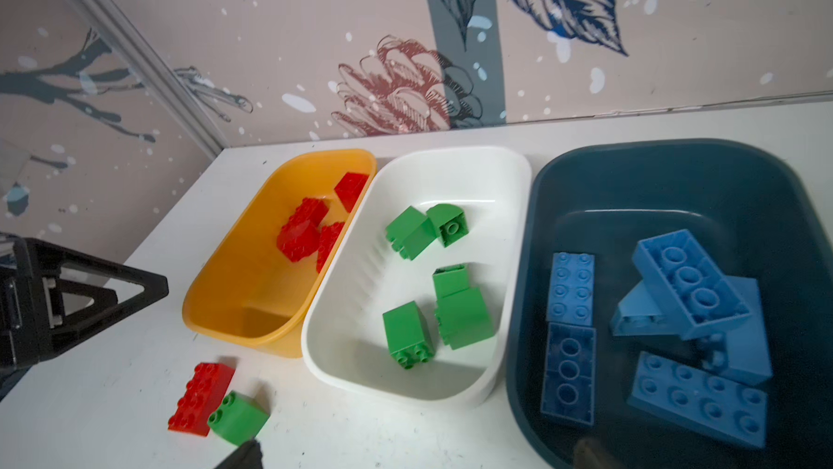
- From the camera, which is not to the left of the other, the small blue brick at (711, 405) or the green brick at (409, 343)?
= the small blue brick
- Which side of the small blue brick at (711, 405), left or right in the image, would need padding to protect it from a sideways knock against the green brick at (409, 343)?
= left
